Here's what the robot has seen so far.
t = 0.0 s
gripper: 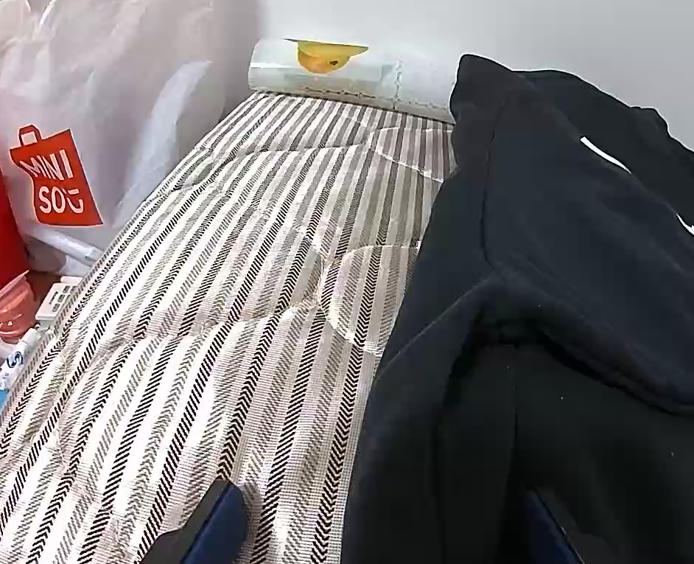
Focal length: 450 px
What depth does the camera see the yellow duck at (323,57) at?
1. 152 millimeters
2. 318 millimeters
2
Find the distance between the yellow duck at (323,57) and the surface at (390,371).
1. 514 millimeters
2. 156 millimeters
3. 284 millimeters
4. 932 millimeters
3
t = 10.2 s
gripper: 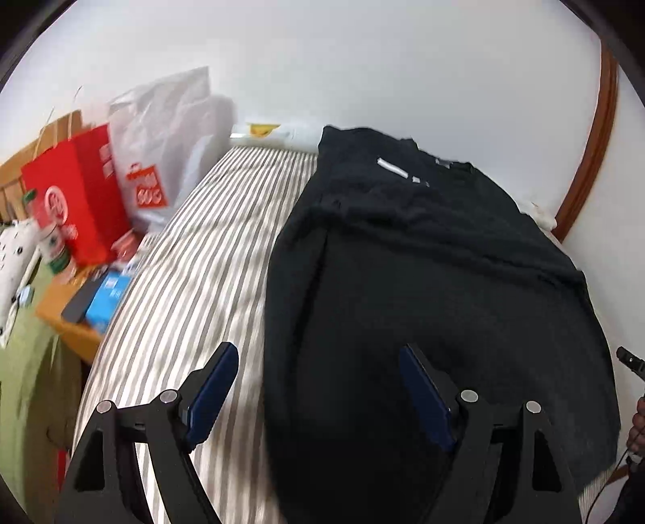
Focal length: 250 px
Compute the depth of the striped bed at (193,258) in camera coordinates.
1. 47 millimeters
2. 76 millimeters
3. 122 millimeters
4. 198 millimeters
4
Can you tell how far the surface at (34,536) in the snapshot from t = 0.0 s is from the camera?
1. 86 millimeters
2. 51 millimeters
1
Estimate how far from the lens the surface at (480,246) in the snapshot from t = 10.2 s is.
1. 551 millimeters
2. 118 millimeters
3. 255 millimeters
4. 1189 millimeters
3
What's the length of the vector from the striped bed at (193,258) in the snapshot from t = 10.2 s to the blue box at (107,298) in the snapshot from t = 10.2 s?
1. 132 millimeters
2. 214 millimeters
2
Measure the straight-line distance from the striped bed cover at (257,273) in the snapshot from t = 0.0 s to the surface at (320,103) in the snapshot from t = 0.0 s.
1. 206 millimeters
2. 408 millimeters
1
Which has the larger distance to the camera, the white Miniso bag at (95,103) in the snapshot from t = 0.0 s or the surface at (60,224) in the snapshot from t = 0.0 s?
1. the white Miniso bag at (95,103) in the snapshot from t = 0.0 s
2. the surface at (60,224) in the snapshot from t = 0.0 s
2
